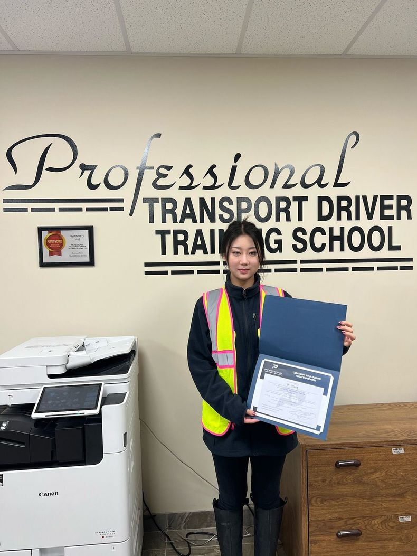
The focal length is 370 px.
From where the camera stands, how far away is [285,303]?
56.5 inches

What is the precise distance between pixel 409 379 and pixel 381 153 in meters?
1.39

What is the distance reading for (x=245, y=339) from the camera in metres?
1.50

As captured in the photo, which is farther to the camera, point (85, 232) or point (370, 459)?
point (85, 232)

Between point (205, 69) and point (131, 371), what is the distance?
1.72 m

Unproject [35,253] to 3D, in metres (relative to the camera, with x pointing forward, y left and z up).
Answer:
(2.12, 0.98, 0.14)

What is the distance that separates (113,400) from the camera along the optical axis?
4.90ft

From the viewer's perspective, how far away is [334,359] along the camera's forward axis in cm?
140

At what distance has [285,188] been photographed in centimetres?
220

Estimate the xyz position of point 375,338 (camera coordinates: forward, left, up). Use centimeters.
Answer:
(227, -102, -37)

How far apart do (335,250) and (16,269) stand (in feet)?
6.07

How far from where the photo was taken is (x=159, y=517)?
7.20ft

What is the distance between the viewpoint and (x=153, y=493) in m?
2.21

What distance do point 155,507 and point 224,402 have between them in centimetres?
123

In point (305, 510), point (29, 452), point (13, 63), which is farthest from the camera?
point (13, 63)

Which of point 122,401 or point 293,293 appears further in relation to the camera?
point 293,293

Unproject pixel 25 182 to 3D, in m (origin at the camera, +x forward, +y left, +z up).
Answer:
(2.10, 1.03, 0.53)

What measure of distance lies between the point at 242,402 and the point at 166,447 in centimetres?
100

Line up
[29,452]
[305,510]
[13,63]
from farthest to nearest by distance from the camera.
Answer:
[13,63], [305,510], [29,452]

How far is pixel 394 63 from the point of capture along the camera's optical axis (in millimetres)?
2229

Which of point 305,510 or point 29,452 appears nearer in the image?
point 29,452

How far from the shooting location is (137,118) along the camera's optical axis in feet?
6.99

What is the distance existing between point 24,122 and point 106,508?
198 cm
